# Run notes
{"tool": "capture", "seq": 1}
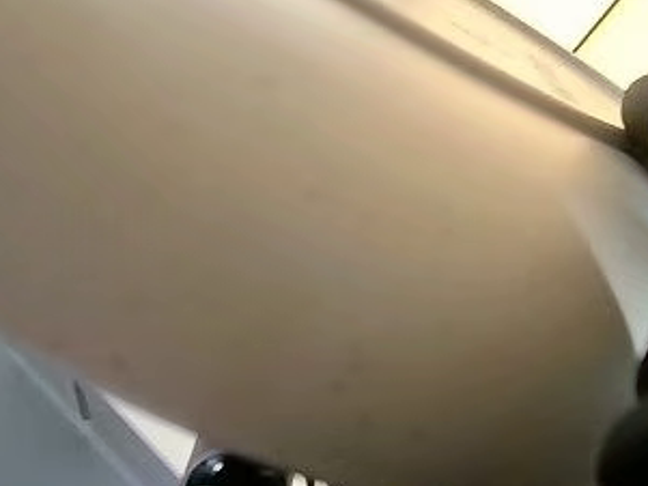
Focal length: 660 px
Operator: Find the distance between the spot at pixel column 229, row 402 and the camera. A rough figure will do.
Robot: 7 cm
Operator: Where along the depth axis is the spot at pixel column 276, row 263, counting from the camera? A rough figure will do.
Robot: 7 cm
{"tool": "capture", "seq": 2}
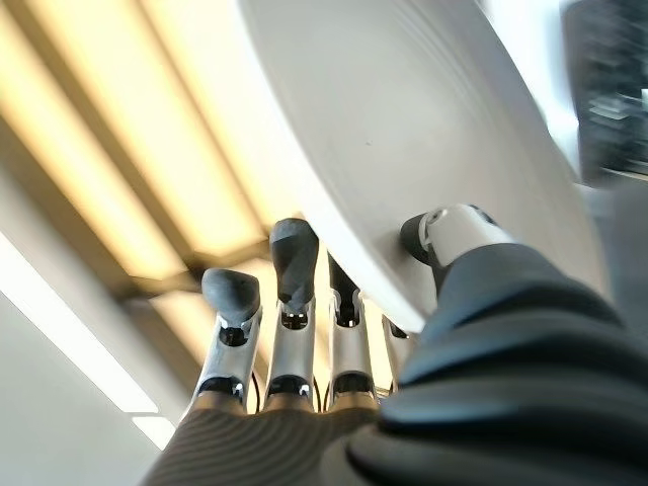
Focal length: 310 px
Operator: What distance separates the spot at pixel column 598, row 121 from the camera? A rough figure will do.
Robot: 39 cm
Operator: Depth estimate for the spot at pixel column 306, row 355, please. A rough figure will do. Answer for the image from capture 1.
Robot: 7 cm
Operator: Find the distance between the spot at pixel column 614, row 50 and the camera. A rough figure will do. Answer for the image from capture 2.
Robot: 33 cm
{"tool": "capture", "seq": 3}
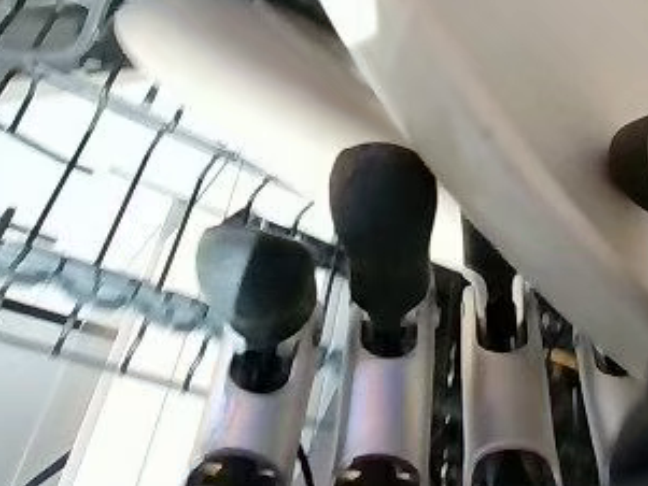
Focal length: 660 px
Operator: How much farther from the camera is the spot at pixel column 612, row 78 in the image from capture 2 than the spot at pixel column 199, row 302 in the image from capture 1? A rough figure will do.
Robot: 28 cm
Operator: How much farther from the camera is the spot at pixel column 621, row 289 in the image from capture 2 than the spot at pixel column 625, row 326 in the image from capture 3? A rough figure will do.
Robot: 37 cm
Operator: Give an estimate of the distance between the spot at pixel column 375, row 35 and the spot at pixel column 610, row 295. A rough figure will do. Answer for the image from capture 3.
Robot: 4 cm
